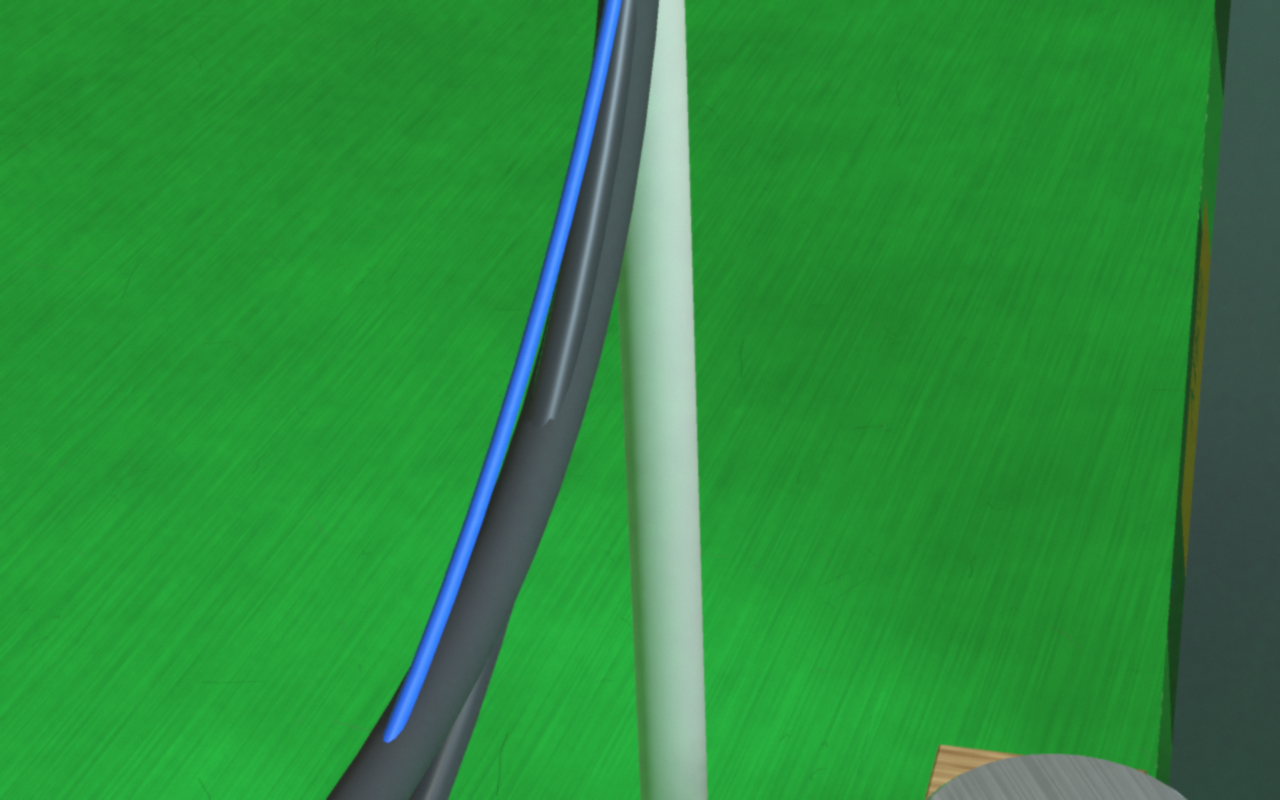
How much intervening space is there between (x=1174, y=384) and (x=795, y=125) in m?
0.279

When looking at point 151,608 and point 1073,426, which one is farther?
point 1073,426

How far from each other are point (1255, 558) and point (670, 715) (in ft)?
0.495

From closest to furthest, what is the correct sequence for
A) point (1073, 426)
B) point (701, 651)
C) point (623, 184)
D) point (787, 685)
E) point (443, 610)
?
point (443, 610), point (623, 184), point (701, 651), point (787, 685), point (1073, 426)

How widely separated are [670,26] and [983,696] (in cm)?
31.7

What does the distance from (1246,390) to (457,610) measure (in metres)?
0.215

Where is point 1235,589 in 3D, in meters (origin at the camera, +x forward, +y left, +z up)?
(0.666, -0.149, -0.047)

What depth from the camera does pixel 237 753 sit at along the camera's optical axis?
814 mm

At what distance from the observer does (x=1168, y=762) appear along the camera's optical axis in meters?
0.706

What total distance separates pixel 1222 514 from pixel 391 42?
0.738 metres

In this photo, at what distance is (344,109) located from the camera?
124.2 cm

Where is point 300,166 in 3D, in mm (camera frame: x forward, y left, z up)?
(1188, 152, 104)

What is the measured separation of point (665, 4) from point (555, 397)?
9.0 cm

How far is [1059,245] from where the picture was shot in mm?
1093

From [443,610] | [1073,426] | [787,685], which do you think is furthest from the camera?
[1073,426]

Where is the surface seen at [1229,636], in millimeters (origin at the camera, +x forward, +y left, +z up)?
(673, -149, -60)

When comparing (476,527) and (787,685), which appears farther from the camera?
(787,685)

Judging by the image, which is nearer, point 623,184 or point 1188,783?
point 623,184

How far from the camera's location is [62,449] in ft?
3.208

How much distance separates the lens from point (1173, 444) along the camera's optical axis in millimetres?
953

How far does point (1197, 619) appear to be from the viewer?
26.45 inches

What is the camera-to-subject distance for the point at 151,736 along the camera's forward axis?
2.699 feet

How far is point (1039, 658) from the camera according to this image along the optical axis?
0.842 metres
